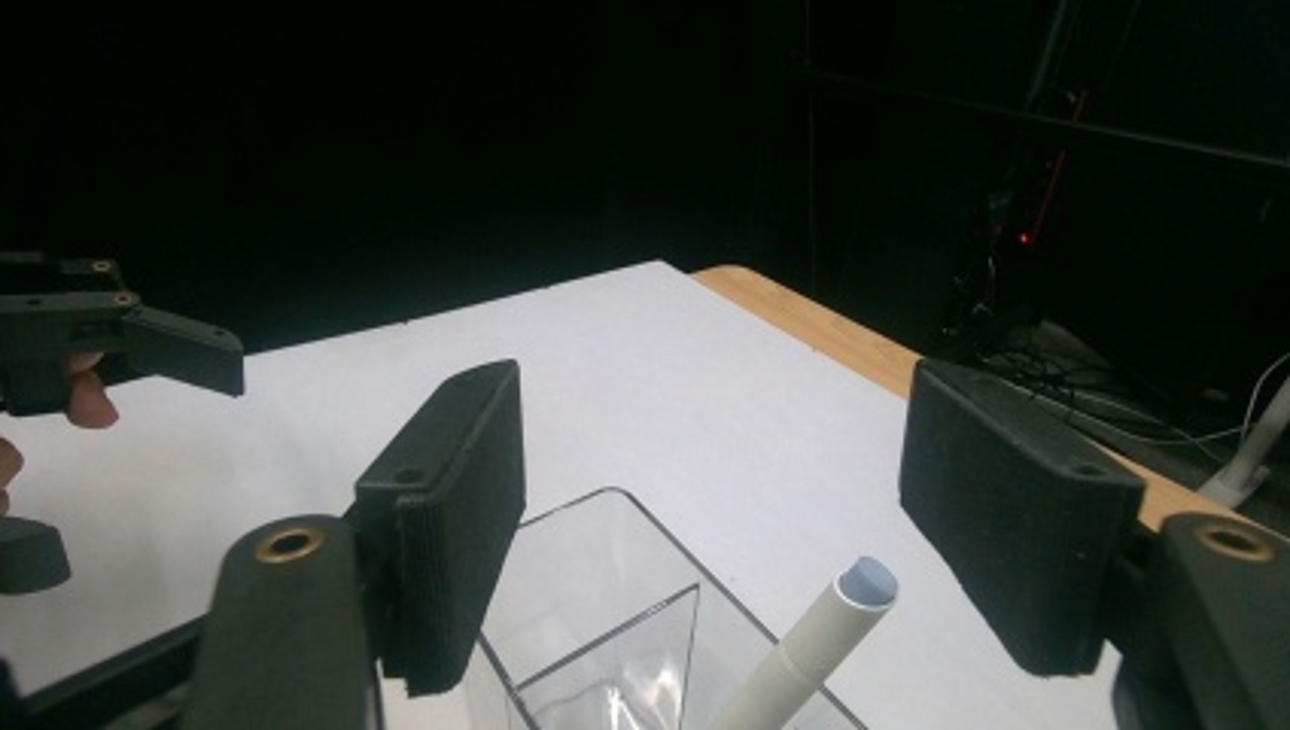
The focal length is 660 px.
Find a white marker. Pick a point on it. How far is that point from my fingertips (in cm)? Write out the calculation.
Where the fingertips would meet: at (696, 403), depth ≈ 11.2 cm
White marker: at (847, 609), depth ≈ 14.1 cm
Ahead = object depth - fingertip depth = 14.1 - 11.2 = 2.9 cm
Right of the fingertips ≈ 3.5 cm
Down from the fingertips ≈ 4.6 cm
Total distance = sqrt(ahead^2 + right^2 + down^2) = sqrt(2.9^2 + 3.5^2 + 4.6^2) = 6.5 cm
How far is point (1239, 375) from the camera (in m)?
1.474
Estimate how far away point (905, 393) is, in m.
0.491
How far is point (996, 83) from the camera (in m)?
1.478
